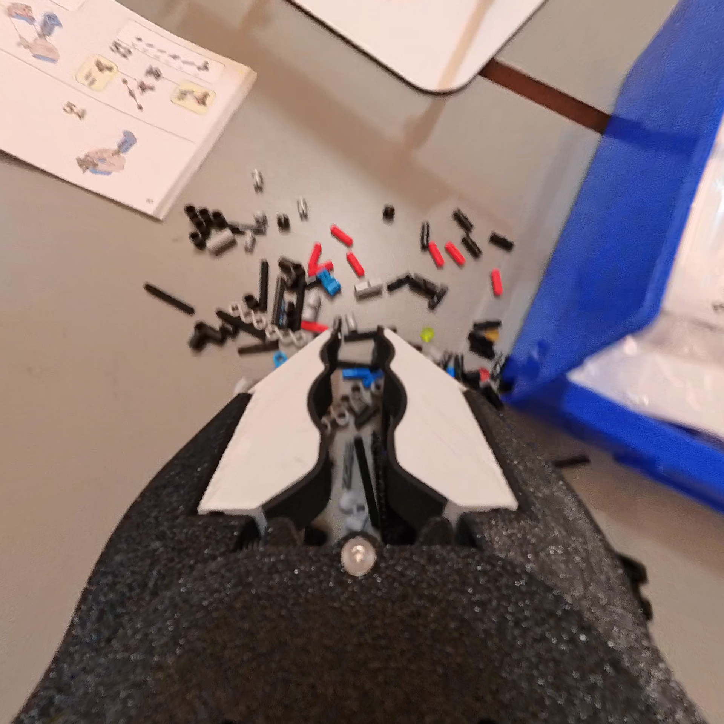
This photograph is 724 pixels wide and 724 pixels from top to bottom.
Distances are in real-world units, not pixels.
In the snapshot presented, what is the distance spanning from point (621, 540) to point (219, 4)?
17.06 inches

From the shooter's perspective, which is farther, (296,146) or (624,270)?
(296,146)

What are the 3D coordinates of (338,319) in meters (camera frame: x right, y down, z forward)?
(-0.014, -0.025, 0.176)

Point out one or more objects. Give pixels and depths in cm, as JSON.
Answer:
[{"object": "blue bin", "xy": [611, 274], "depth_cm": 10.7}]

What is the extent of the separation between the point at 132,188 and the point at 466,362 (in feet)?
0.749

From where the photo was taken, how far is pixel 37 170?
0.616 feet

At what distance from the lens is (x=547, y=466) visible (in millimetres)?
71

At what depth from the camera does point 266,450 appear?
7.5 centimetres

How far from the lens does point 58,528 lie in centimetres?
15.2

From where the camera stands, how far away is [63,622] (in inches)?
5.70

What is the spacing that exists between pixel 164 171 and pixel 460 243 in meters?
0.192

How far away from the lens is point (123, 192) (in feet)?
0.607

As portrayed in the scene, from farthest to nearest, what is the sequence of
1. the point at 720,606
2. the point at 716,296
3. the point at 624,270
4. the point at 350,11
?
the point at 350,11 → the point at 720,606 → the point at 716,296 → the point at 624,270

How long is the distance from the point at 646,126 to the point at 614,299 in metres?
0.113

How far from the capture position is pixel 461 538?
63 millimetres

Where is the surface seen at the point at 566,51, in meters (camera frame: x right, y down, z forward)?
(0.153, -0.233, 0.228)

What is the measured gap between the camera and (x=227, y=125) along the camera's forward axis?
201 mm

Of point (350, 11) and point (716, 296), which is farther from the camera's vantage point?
point (350, 11)
